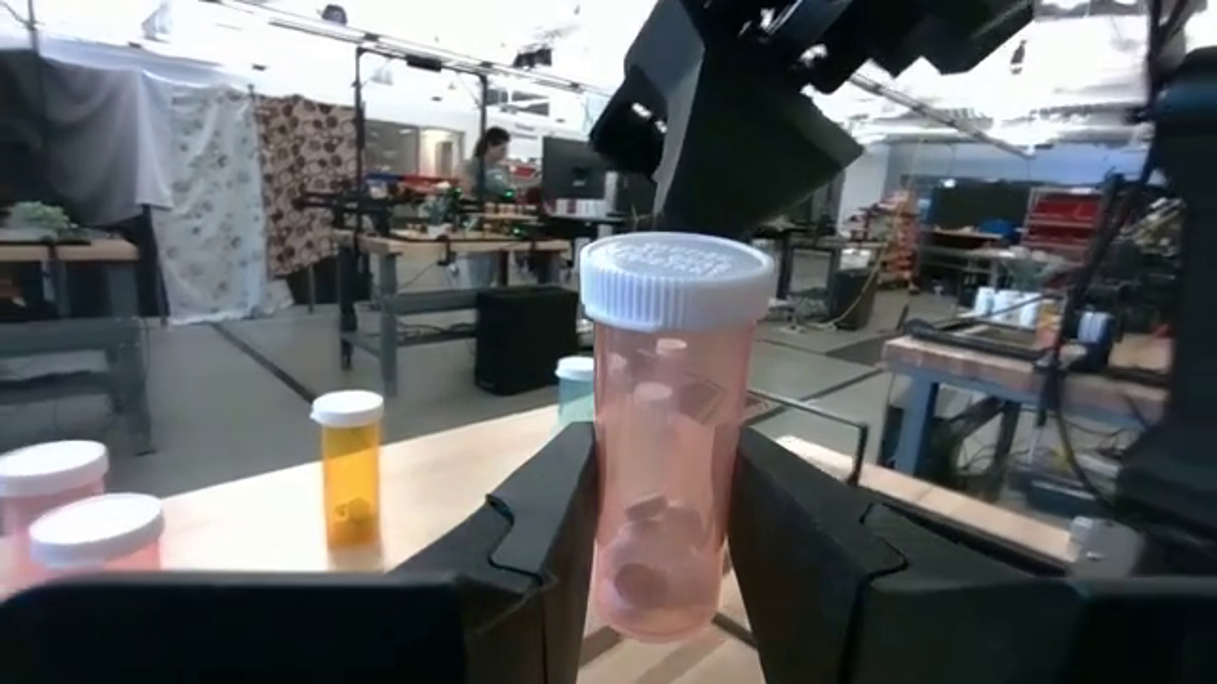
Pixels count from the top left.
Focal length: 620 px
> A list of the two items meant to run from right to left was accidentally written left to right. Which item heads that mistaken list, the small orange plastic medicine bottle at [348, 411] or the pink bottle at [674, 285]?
the small orange plastic medicine bottle
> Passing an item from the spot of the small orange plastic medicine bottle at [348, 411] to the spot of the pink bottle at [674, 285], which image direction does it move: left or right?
right
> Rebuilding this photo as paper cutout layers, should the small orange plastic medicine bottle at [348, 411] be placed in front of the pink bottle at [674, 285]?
no
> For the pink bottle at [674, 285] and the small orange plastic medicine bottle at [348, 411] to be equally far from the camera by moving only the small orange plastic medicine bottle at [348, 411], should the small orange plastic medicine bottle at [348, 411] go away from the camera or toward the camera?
toward the camera
